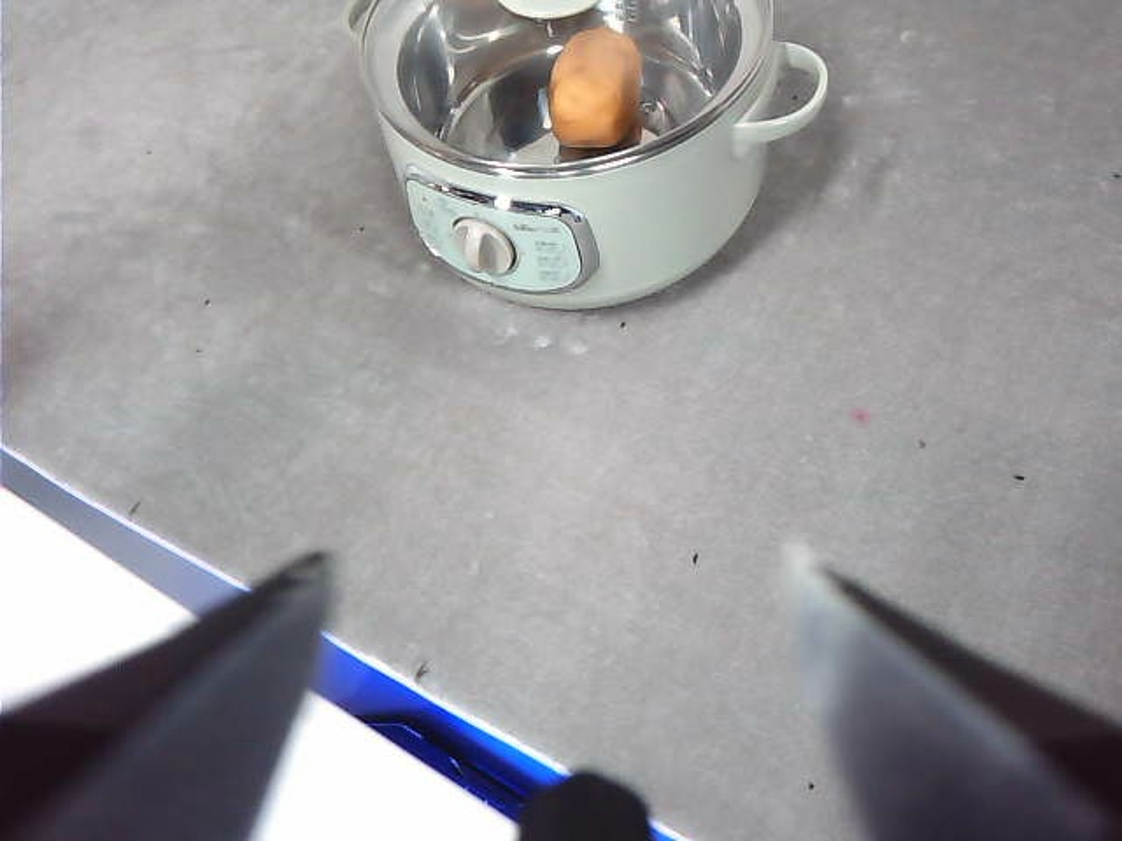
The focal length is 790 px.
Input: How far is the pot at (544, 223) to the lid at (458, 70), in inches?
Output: Approximately 7.0 inches.
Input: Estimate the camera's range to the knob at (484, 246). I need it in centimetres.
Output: It's about 44.6 centimetres away.
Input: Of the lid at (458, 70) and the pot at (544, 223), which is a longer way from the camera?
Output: The lid, by depth.
